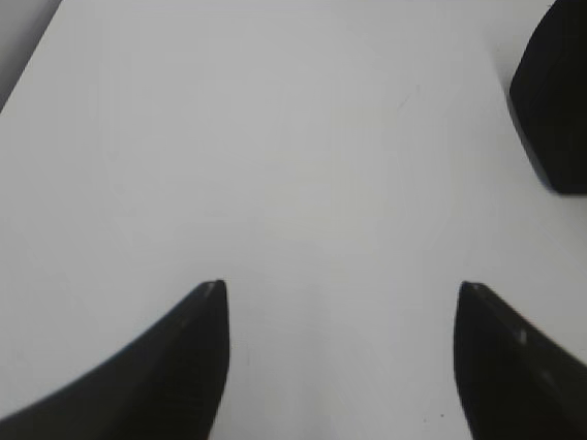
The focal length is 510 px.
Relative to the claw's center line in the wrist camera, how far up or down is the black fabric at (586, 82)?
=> Looks like 0.3 in up.
